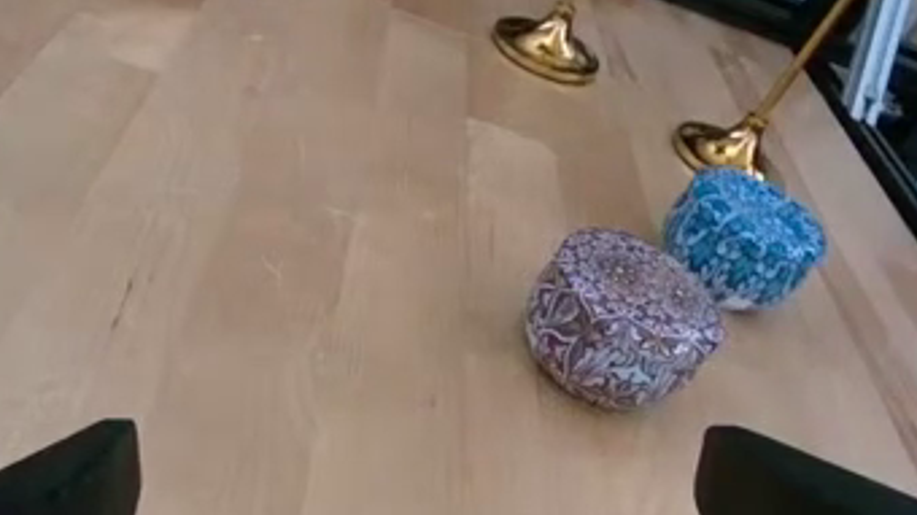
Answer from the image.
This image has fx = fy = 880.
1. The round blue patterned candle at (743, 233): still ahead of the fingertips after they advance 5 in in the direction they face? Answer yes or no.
yes
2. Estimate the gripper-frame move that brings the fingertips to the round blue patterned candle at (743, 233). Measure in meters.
Move the gripper 0.161 m right, 0.040 m down and 0.259 m forward.
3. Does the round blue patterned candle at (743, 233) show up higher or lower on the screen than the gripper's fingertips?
The round blue patterned candle at (743, 233) is higher in the image.
